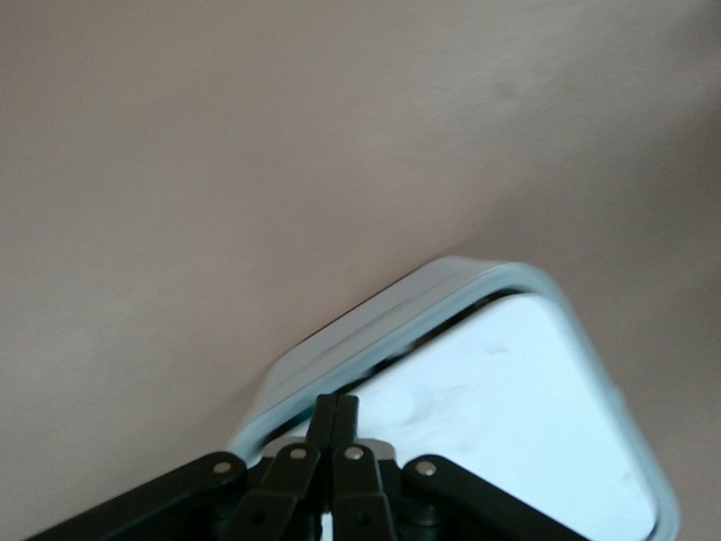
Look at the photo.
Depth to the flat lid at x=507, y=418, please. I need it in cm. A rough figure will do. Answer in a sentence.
Seen from the camera, the flat lid at x=507, y=418 lies at a depth of 16 centimetres.
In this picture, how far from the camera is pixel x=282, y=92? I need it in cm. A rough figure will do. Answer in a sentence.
Pixel x=282, y=92 has a depth from the camera of 27 centimetres.
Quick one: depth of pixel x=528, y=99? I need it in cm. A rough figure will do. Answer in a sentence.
Pixel x=528, y=99 is at a depth of 28 centimetres.
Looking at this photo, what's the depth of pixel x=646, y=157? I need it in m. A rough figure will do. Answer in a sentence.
Pixel x=646, y=157 sits 0.28 metres from the camera.
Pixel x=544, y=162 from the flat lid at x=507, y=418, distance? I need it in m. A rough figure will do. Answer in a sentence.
The flat lid at x=507, y=418 lies at a distance from pixel x=544, y=162 of about 0.18 metres.
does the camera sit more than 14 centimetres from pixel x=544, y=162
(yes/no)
Yes.
